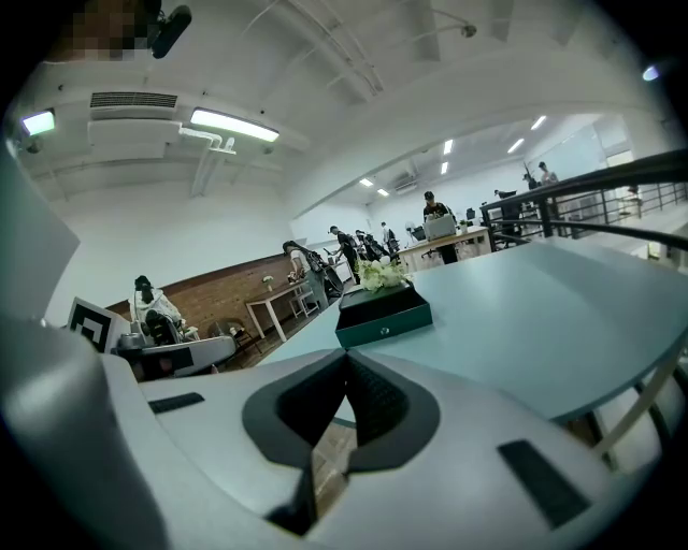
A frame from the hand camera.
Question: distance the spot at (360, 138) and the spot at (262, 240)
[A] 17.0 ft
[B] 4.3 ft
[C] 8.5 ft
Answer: [C]

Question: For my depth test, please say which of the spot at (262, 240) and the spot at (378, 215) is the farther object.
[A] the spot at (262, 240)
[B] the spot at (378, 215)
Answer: [B]

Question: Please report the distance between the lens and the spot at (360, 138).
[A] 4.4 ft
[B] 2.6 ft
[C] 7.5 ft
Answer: [C]

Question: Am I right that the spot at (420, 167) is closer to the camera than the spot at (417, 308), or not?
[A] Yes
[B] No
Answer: [B]

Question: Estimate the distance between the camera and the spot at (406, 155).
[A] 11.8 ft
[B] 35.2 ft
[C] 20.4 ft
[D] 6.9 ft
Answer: [D]

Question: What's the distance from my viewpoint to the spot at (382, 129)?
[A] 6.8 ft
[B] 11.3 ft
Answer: [A]

